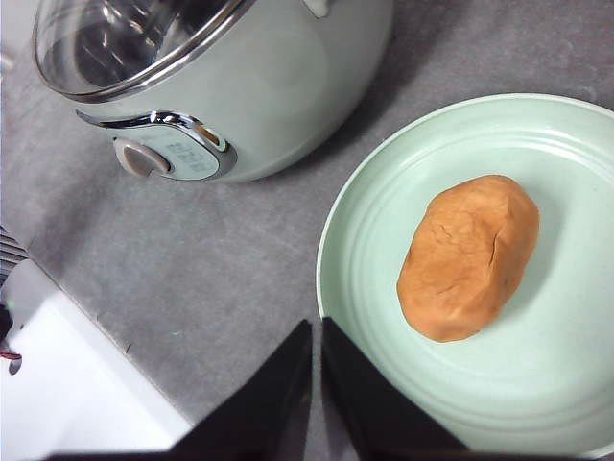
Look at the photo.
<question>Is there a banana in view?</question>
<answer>No, there is no banana in view.</answer>
<question>I need to know: is the green plate located at (383, 192) nearer the camera than the potato located at (471, 256) is?</question>
<answer>Nope.</answer>
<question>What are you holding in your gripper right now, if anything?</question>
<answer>I'm not holding anything.</answer>
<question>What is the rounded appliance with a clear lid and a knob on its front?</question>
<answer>An electric cooker</answer>
<question>4 inches — is pixel (460, 226) closer than that to the camera?</question>
<answer>Nope.</answer>
<question>The green plate located at (383, 192) and the potato located at (471, 256): distance? Use inches.</question>
<answer>4 inches.</answer>
